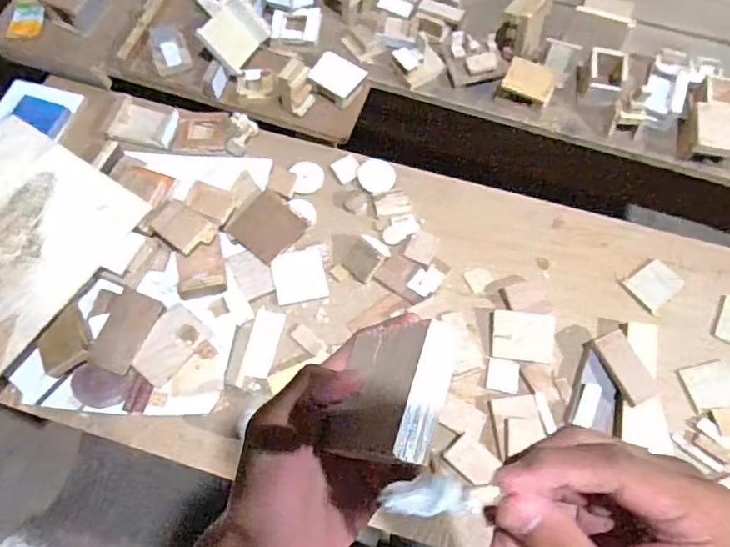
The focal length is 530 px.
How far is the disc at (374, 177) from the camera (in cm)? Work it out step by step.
Edges: (356, 176), (396, 176)
True span ≈ 6.4 cm
Span in pixels = 396 − 356 = 40 px
Depth = focal length × true span ÷ span in pixels = 530 × 6.4 ÷ 40 = 84.8 cm
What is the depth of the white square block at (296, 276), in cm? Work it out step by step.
Edges: (273, 282), (325, 271)
True span ≈ 7.8 cm
Span in pixels = √((325 − 273)² + (282 − 271)²) = 53 px
Depth = focal length × true span ÷ span in pixels = 530 × 7.8 ÷ 53 = 78.0 cm
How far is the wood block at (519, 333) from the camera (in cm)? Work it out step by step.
Edges: (491, 338), (555, 338)
True span ≈ 8.9 cm
Span in pixels = 555 − 491 = 64 px
Depth = focal length × true span ÷ span in pixels = 530 × 8.9 ÷ 64 = 73.7 cm
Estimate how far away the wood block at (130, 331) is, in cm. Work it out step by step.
Edges: (144, 295), (106, 369)
True span ≈ 11.5 cm
Span in pixels = √((144 − 106)² + (369 − 295)²) = 83 px
Depth = focal length × true span ÷ span in pixels = 530 × 11.5 ÷ 83 = 73.4 cm
